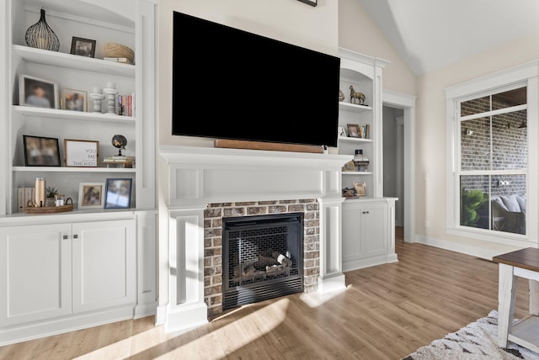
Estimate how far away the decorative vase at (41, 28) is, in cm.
214.3
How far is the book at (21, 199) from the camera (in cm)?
208.0
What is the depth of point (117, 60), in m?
2.316
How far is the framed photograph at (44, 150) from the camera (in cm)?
215.6
